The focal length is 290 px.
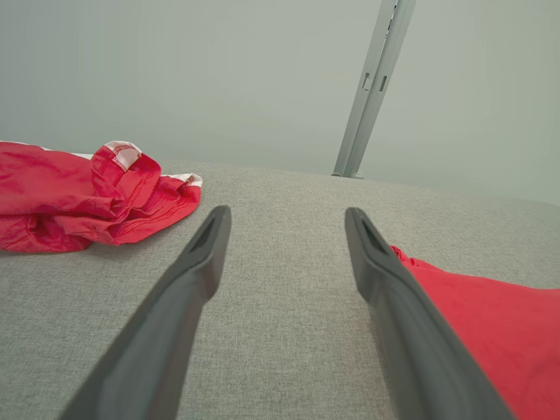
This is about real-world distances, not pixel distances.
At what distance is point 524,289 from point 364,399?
7.30 inches

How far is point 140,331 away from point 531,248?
1.571 ft

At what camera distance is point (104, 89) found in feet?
2.065

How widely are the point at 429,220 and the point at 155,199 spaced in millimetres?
347

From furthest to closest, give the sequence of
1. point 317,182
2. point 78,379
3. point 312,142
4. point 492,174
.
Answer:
point 492,174
point 312,142
point 317,182
point 78,379

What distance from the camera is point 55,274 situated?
0.221 m

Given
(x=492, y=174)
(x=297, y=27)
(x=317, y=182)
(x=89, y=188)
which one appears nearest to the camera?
(x=89, y=188)

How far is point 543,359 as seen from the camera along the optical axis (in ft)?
0.626

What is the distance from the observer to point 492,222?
0.418 metres

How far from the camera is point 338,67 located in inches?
25.39

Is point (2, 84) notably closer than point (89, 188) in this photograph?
No

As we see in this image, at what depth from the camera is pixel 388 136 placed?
758 millimetres

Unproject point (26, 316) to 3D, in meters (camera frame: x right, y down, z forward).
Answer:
(-0.177, 0.075, 0.190)

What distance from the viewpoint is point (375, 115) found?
722 millimetres

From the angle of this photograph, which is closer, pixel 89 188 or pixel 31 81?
pixel 89 188

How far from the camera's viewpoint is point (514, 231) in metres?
0.406

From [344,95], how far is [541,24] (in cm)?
48.5

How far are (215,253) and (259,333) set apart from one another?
0.148m

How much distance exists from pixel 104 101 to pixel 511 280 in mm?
815

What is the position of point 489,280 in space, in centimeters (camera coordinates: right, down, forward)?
(18.5, 6.3, 25.1)

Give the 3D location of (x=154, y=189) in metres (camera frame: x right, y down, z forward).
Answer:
(-0.141, -0.023, 0.317)

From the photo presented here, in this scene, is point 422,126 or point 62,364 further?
point 422,126

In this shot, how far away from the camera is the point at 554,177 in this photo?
86.4cm
